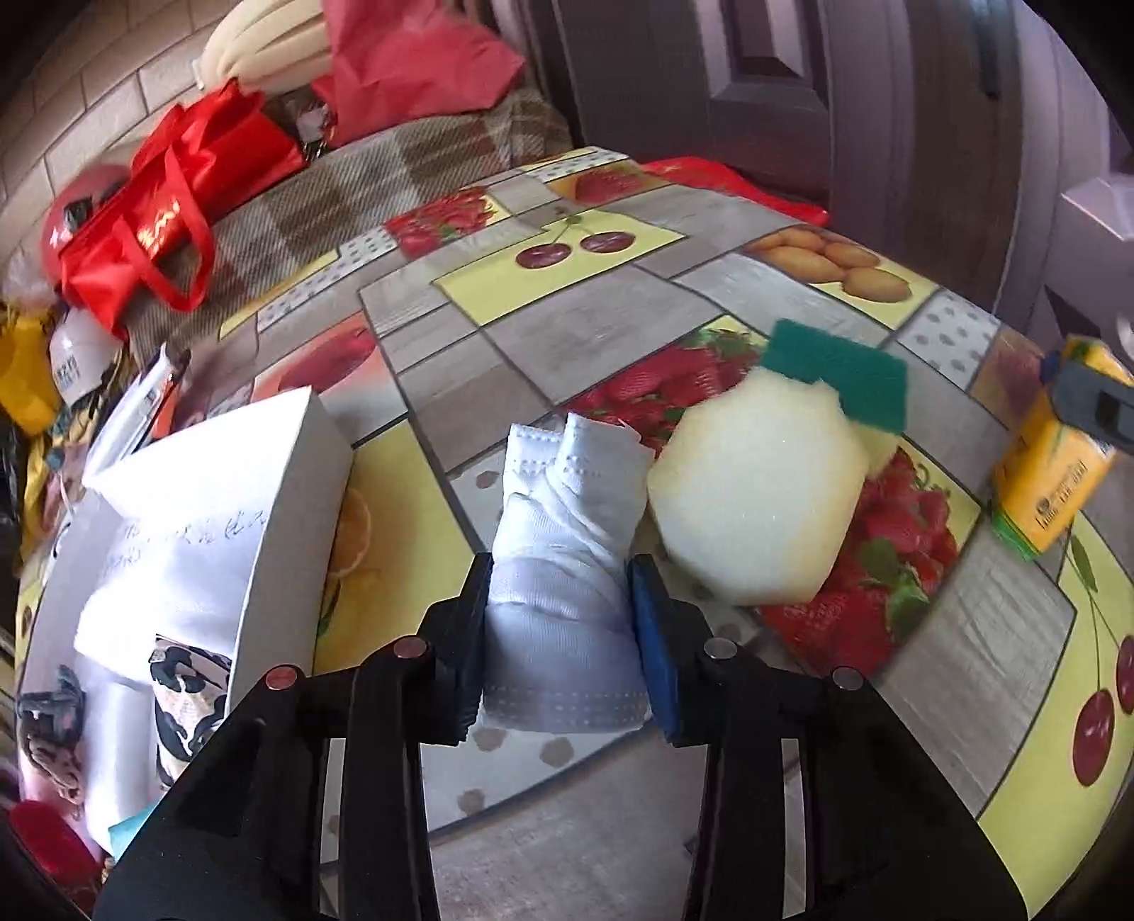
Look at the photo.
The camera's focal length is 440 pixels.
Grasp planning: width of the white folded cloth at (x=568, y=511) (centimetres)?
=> About 3.4 cm.
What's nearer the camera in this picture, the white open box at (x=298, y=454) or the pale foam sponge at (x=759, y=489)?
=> The pale foam sponge.
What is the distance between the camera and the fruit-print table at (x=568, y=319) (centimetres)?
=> About 22.2 cm.
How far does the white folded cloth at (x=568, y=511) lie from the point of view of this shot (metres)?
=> About 0.105 m.
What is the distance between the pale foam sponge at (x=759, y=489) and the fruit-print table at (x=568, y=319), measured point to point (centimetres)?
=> About 15.0 cm.
